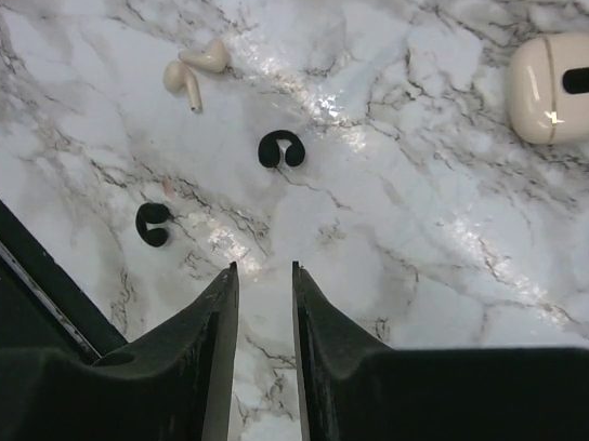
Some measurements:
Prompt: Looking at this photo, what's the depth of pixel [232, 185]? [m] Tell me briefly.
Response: 0.257 metres from the camera.

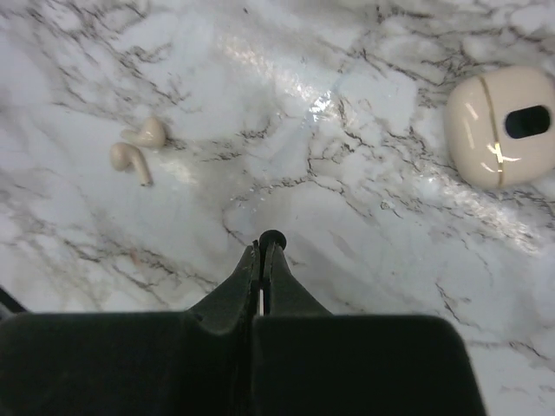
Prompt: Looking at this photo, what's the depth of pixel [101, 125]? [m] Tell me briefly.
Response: 0.219 metres from the camera.

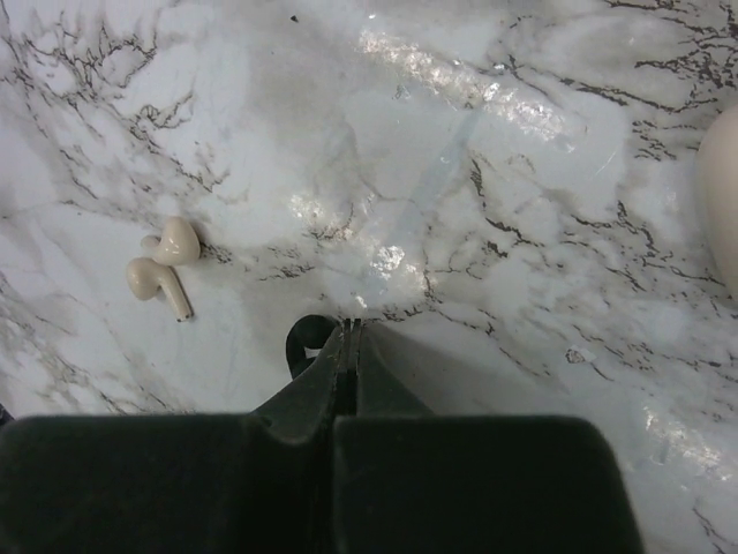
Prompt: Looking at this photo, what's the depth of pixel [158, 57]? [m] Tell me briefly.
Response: 0.168 metres from the camera.

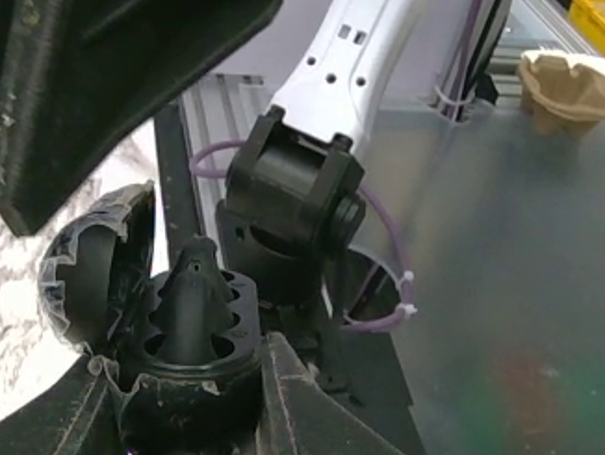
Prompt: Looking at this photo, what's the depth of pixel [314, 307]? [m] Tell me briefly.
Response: 0.546 metres from the camera.

